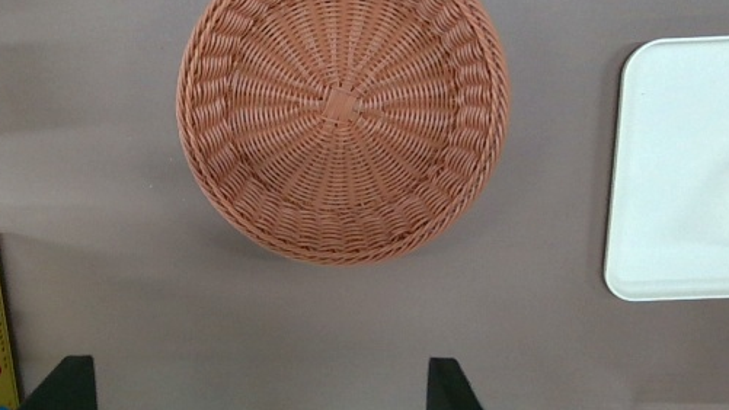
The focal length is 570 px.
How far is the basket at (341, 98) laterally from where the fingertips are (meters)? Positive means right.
+0.046
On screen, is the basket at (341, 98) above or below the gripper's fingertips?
above
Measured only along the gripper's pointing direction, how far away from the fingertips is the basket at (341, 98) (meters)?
0.391
